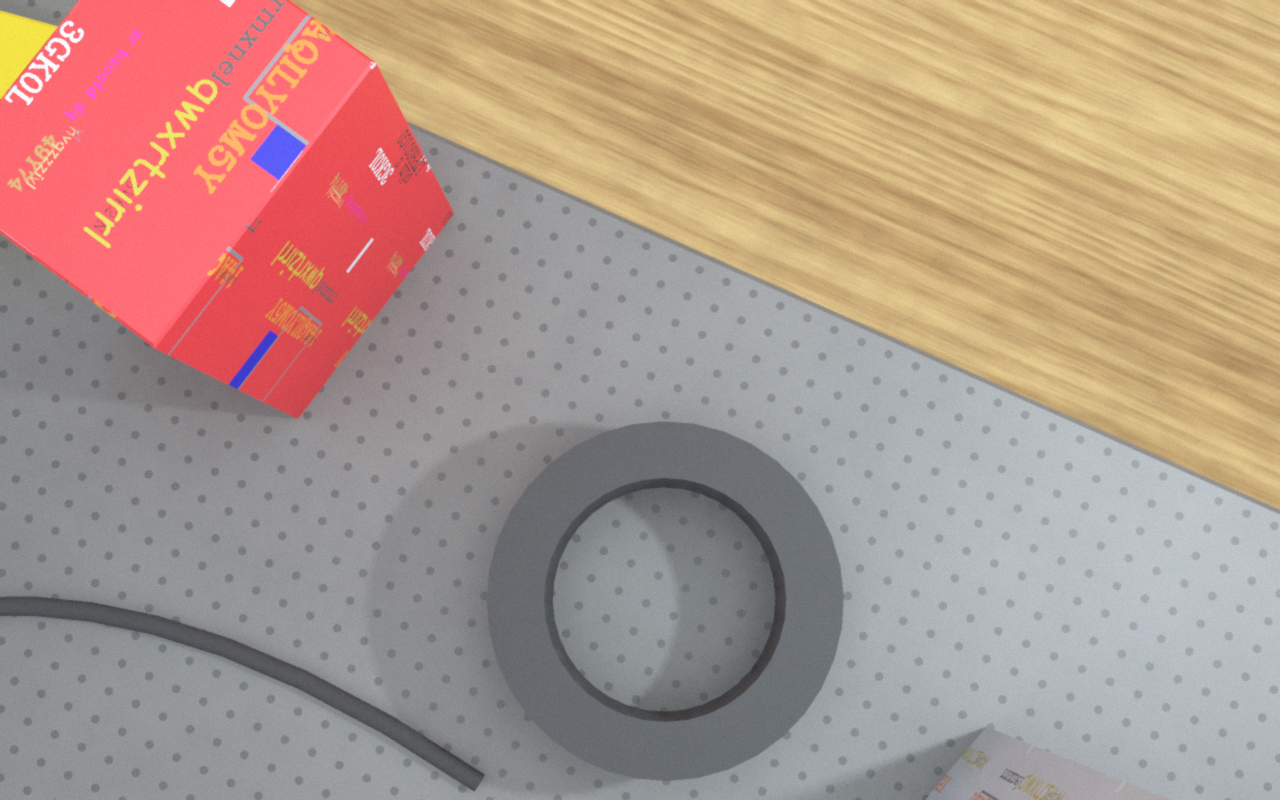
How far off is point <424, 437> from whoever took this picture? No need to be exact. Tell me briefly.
The depth of point <424, 437> is 58 cm.
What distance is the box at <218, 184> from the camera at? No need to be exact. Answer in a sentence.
The z-distance from the camera to the box at <218, 184> is 42 cm.
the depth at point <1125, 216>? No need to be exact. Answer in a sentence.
Seen from the camera, point <1125, 216> lies at a depth of 137 cm.
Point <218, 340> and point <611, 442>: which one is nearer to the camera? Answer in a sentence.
In this photo, of point <218, 340> and point <611, 442>, the one closer to the camera is point <218, 340>.
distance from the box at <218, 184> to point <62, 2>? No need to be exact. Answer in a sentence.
The estimated distance from point <62, 2> to the box at <218, 184> is 23 cm.
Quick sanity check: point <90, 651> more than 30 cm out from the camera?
Yes
